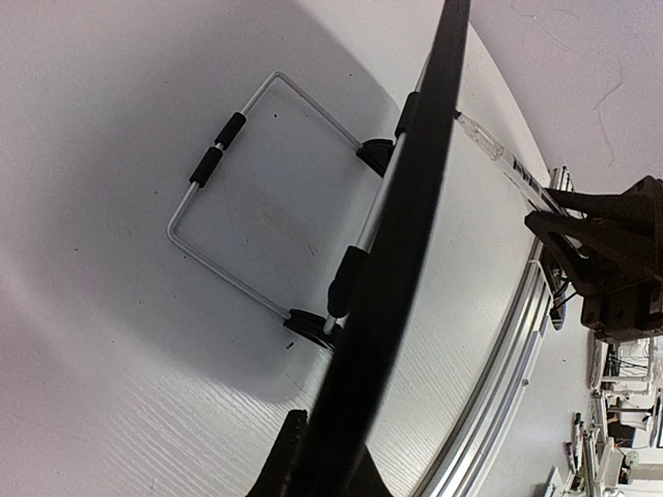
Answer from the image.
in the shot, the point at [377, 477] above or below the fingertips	below
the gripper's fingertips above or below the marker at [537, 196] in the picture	below
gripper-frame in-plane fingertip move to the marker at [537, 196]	11.3 cm to the right, 3.9 cm up
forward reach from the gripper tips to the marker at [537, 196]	9.6 cm
